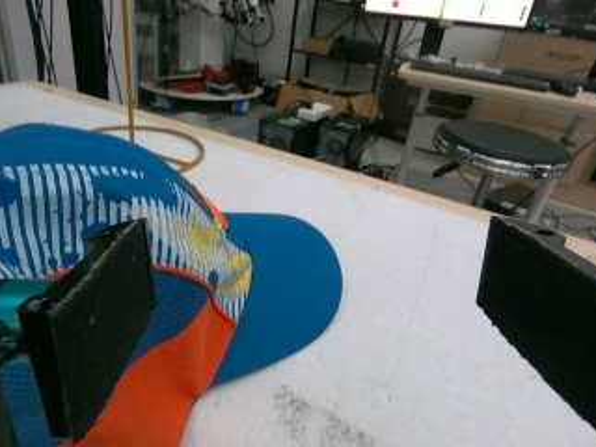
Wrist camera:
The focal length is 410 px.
Prompt: How far back from the lens is the spot at pixel (321, 108)?
Response: It's roughly 1.85 metres from the lens.

Prompt: Which is the more distant of the spot at pixel (19, 241) and the spot at pixel (192, 28)?
Response: the spot at pixel (192, 28)

Prompt: Depth comparison between the spot at pixel (155, 203) and the spot at pixel (438, 73): which is farther?
Response: The spot at pixel (438, 73), I'd say.

Prompt: Distance between the spot at pixel (192, 28) and the spot at pixel (19, 241) please
Response: Close to 3.18 metres.

Prompt: Could you estimate how far the spot at pixel (393, 75) is from the camera?
Response: Its depth is about 2.81 metres.

